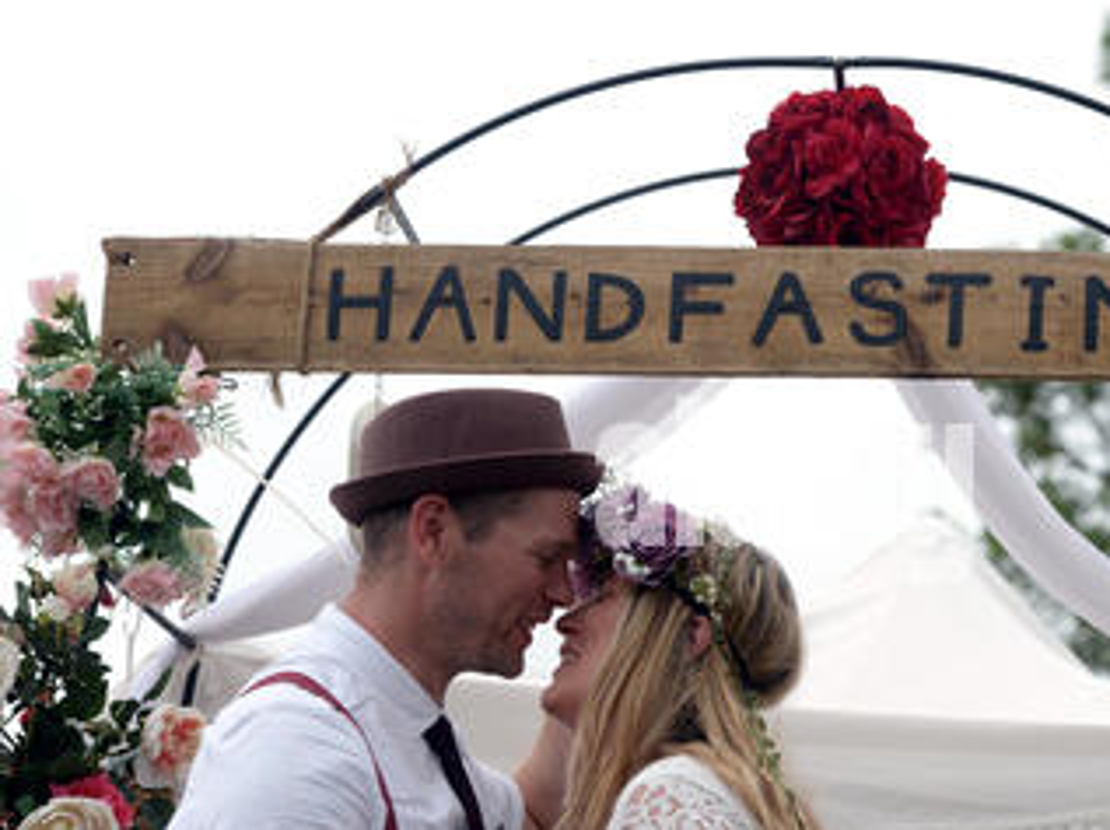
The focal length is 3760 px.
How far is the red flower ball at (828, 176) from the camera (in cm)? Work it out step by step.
Endpoints: (738, 180), (949, 180)
Actual span: about 20.7 cm
Span in pixels = 949 - 738 = 211 px
Distance from the camera = focal length * actual span / span in pixels = 3760 * 20.7 / 211 = 368.9 cm
